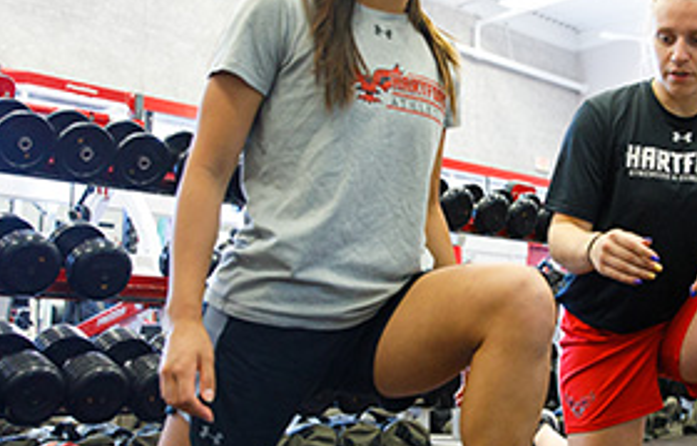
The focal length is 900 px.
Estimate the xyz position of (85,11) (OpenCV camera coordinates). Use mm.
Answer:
(-1912, -1575, 7203)

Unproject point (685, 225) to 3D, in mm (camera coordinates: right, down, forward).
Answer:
(663, 4, 1698)

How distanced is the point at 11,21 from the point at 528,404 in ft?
21.1

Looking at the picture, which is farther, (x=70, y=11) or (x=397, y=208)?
(x=70, y=11)

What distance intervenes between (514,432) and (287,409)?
1.01 feet

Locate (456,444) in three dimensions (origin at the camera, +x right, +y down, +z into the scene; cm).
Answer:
(46, 93, 375)

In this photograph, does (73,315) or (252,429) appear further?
(73,315)

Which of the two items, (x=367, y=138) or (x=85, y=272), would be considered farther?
(x=85, y=272)

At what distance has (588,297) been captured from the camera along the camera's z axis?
1786mm

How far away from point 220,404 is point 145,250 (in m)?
3.04

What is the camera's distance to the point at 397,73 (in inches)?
52.6

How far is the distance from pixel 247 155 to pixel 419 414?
280 cm

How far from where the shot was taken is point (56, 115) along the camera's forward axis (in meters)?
3.29

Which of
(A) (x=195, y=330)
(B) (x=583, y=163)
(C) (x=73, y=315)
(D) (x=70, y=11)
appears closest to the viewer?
(A) (x=195, y=330)

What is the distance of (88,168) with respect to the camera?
327 cm

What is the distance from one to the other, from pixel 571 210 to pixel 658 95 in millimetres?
313

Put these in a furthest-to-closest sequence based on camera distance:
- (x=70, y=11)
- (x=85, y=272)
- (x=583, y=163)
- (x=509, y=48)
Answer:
(x=509, y=48) → (x=70, y=11) → (x=85, y=272) → (x=583, y=163)

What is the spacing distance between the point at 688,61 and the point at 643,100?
0.16 meters

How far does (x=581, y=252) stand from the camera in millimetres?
1601

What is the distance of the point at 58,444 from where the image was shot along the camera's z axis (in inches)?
71.0

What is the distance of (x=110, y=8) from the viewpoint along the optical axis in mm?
7326

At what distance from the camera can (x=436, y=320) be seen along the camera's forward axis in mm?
1228

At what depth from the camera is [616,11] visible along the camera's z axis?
9791 millimetres
